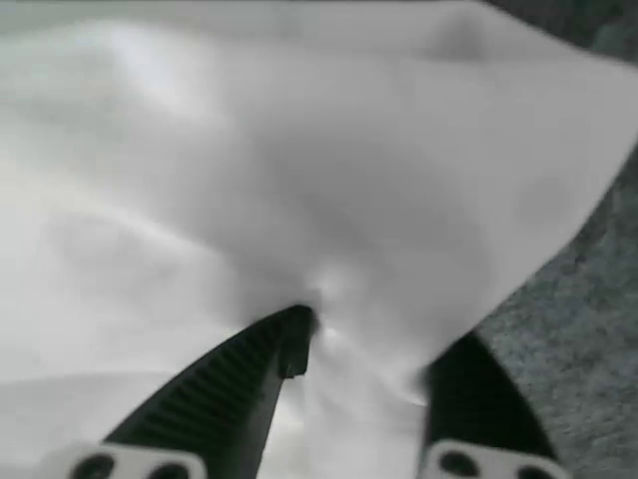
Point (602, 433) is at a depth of 16.8 cm.
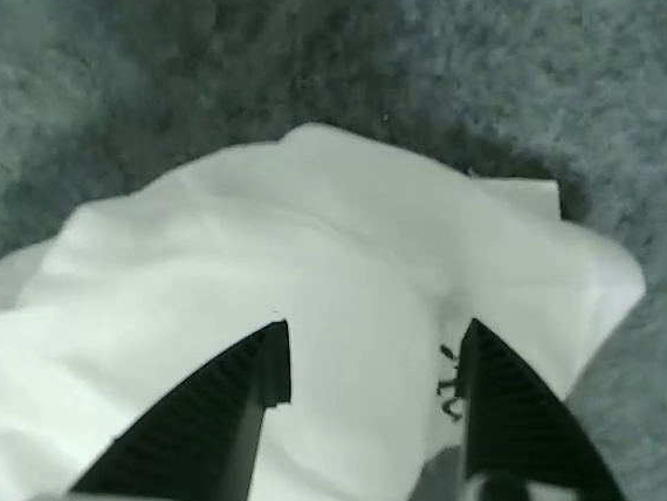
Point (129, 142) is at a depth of 14.7 cm.
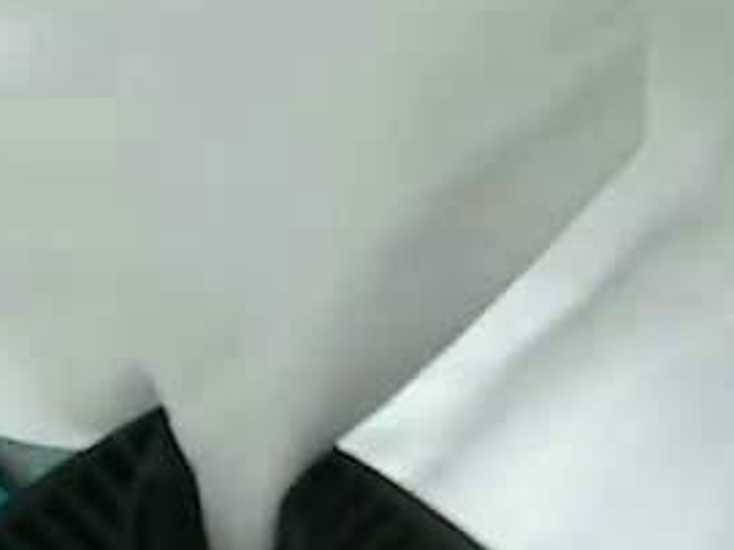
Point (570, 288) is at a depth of 23.8 cm.
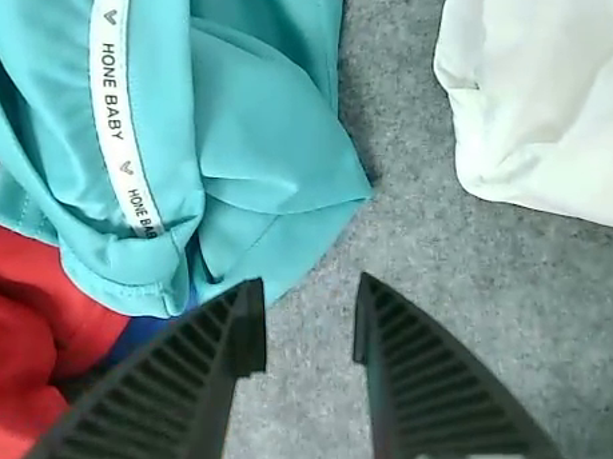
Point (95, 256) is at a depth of 19.5 cm.
